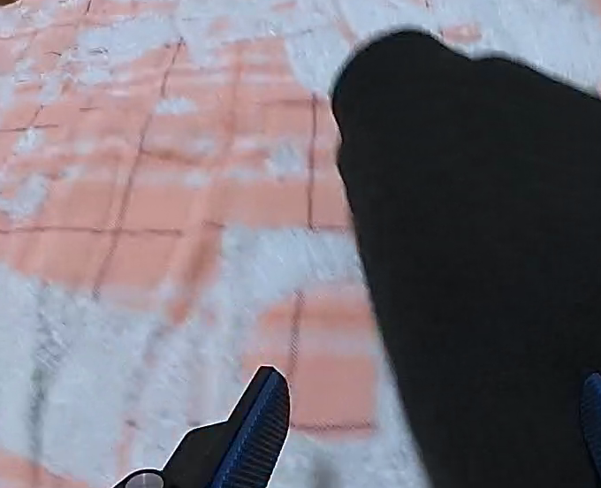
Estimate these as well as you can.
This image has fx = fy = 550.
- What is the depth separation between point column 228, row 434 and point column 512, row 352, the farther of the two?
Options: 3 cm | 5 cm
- 5 cm
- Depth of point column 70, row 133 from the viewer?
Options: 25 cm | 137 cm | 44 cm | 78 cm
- 25 cm
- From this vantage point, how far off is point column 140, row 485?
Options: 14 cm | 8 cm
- 8 cm
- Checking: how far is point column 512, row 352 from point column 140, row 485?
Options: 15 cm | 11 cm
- 11 cm
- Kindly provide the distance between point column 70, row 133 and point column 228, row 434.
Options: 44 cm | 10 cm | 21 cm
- 21 cm
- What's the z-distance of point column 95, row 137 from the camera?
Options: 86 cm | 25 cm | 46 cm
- 25 cm
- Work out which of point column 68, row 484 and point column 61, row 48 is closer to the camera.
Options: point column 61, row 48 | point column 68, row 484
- point column 68, row 484
